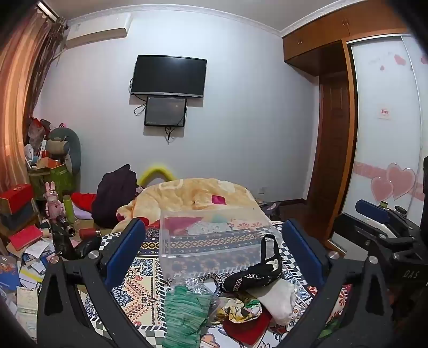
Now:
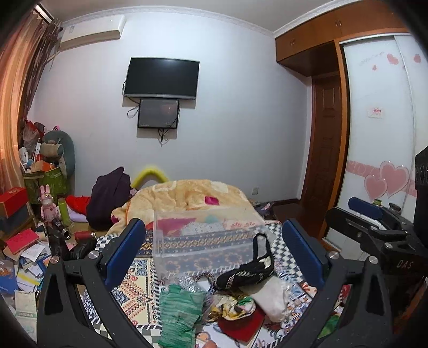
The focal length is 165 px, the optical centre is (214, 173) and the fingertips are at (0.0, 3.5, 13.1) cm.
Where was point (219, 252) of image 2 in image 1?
[226, 253]
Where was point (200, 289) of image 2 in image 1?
[207, 291]
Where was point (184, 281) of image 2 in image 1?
[190, 282]
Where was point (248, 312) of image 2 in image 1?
[255, 315]
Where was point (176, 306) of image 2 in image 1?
[182, 308]
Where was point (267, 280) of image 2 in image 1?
[274, 282]
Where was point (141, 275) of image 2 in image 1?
[146, 275]
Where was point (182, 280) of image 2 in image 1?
[188, 281]
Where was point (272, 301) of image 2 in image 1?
[279, 304]
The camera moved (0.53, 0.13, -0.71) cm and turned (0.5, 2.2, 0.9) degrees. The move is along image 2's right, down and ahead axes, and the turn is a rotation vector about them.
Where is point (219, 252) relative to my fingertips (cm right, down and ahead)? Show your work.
In image 1: (226, 253)
Lens distortion: small
With the camera's turn undone = (226, 253) rotated by (-0.5, -2.2, -0.9) degrees = (221, 254)
Shift in x = 221 - 219 = 2 px, too small to triangulate
Depth ≈ 28.1 cm
Right of the camera ≈ 0.9 cm
Down from the camera ≈ 14.8 cm
Offset = (right, down, depth) - fingertips = (0.9, 14.8, 28.1) - (0.0, 3.5, 13.1) = (0.9, 11.3, 15.0) cm
Would the fingertips close on that exact spot? no
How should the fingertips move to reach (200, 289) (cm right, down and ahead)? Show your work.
In image 1: (207, 291)
Lens distortion: too large to triangulate
Depth ≈ 22.0 cm
Right of the camera ≈ -2.2 cm
Down from the camera ≈ 19.1 cm
Offset = (right, down, depth) - fingertips = (-2.2, 19.1, 22.0) - (0.0, 3.5, 13.1) = (-2.2, 15.6, 8.9) cm
Would the fingertips close on that exact spot? no
